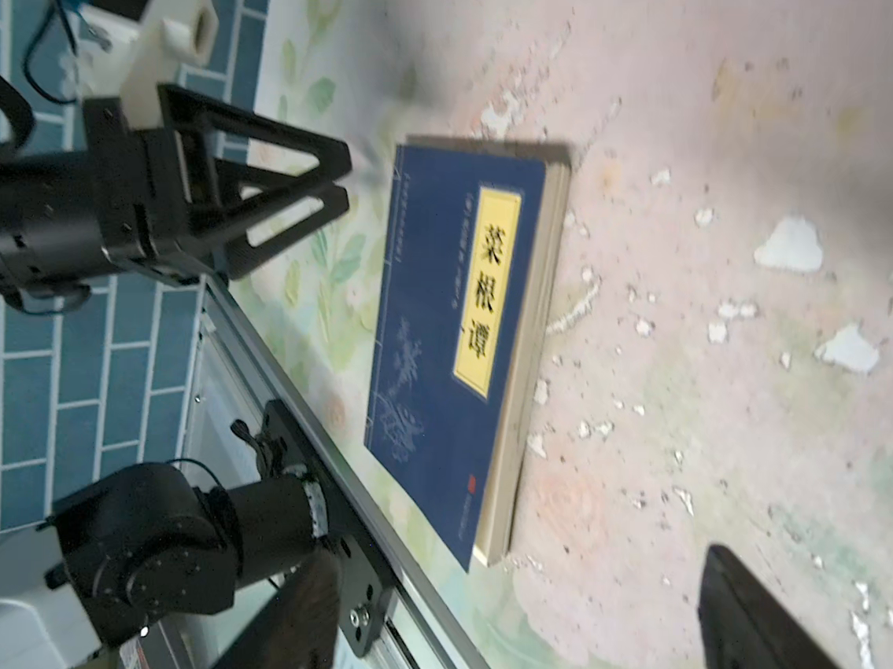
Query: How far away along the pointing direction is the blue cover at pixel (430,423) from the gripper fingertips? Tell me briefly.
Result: Around 16.8 cm to go.
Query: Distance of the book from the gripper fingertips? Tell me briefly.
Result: 19.4 cm from the fingertips.
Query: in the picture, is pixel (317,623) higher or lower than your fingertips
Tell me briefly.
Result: In the picture, pixel (317,623) appears lower than the fingertips.
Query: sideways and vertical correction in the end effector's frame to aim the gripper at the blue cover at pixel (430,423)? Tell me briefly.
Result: Go 4.1 cm to the left and 11.5 cm down.
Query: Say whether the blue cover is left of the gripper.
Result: Yes.
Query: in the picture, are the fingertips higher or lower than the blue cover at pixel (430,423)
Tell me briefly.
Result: The fingertips are lower in the picture.
